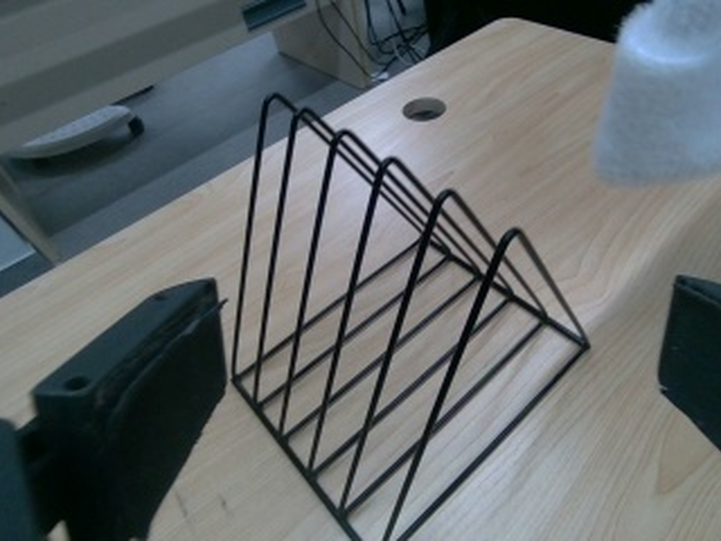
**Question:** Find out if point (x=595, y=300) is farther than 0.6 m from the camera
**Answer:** Nope.

